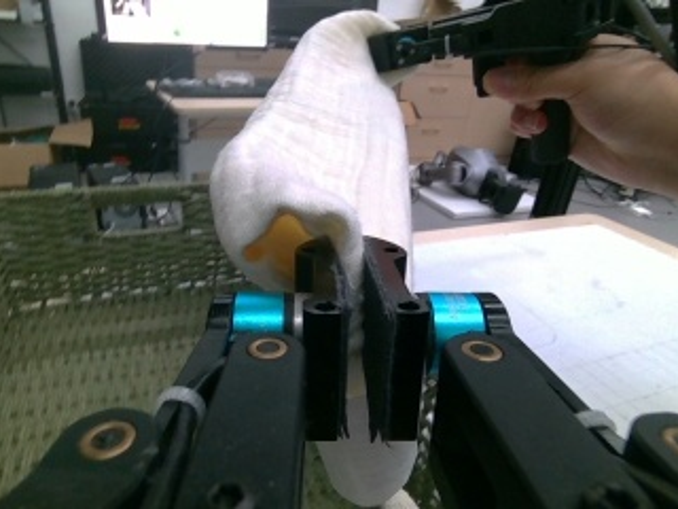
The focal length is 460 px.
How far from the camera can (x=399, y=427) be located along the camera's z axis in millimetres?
89

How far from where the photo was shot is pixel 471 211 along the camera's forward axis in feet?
8.823

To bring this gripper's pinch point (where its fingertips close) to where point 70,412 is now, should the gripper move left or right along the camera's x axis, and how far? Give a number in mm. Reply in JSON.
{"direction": "left", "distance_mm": 194}

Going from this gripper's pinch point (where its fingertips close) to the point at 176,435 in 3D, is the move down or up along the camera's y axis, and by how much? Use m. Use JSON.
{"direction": "down", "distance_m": 0.017}

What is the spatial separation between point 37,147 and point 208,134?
973 mm

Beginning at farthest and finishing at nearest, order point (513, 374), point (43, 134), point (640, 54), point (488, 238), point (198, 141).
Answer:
point (43, 134)
point (198, 141)
point (488, 238)
point (640, 54)
point (513, 374)

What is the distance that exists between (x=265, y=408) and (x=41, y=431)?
12.79 inches

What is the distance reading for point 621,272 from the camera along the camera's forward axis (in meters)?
0.637

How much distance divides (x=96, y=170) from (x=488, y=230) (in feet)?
5.202

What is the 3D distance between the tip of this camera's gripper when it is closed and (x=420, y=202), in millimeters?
2755

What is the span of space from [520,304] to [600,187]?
341.6 centimetres

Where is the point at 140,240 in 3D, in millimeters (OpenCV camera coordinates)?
(-192, -13, 430)

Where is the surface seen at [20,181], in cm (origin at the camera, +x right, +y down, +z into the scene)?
(-162.3, -37.3, 219.0)

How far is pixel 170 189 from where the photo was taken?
0.418 meters

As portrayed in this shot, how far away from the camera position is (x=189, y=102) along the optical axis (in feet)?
4.931

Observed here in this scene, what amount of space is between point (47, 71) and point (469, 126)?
109.37 inches

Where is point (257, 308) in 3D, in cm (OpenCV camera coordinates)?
(-1.6, 1.0, 8.8)

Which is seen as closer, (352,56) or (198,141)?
(352,56)

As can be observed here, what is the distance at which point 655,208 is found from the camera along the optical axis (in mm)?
3252

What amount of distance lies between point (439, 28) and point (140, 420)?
303 millimetres

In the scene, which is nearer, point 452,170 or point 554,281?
point 554,281

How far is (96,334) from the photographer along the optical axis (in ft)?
1.287

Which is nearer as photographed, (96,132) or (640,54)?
(640,54)

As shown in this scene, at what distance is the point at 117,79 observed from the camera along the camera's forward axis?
270.7 centimetres

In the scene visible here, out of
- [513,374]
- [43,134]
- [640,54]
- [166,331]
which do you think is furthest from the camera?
[43,134]

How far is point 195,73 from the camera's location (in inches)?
83.06

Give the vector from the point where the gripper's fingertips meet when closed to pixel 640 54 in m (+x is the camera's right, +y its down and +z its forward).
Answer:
(0.165, -0.117, 0.154)
